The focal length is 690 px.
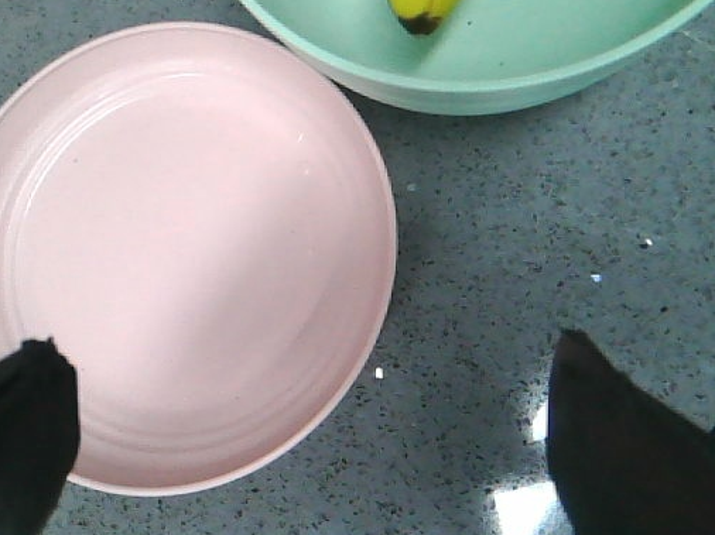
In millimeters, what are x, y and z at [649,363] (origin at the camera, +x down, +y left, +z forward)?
(37, -113, 278)

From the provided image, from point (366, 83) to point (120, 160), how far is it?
150mm

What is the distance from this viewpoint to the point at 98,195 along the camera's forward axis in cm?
31.4

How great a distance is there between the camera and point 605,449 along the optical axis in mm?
90

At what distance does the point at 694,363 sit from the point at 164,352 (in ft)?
0.704

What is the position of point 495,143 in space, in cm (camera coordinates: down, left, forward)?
(-5.3, -5.9, 29.9)

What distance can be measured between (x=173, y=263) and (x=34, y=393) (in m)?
0.225

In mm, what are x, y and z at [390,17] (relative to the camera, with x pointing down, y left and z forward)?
(-109, -14, 302)

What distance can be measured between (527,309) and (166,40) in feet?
0.640

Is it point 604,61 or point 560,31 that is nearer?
point 604,61

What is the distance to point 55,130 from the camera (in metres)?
0.315

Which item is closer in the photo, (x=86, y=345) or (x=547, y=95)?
(x=547, y=95)

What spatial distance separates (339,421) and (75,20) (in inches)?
9.18

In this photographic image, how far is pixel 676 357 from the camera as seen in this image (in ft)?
0.907

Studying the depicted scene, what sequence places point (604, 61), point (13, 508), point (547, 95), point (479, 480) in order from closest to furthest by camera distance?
1. point (13, 508)
2. point (604, 61)
3. point (547, 95)
4. point (479, 480)

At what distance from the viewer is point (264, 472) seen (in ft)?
0.946

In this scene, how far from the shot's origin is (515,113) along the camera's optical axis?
0.300m

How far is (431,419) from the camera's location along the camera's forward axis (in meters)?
0.284

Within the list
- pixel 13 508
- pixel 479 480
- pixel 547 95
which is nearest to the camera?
pixel 13 508

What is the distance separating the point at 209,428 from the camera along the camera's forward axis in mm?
288

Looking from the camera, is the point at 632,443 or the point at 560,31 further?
the point at 560,31

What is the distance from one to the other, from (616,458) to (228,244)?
9.28 inches

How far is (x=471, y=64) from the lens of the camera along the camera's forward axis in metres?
0.295
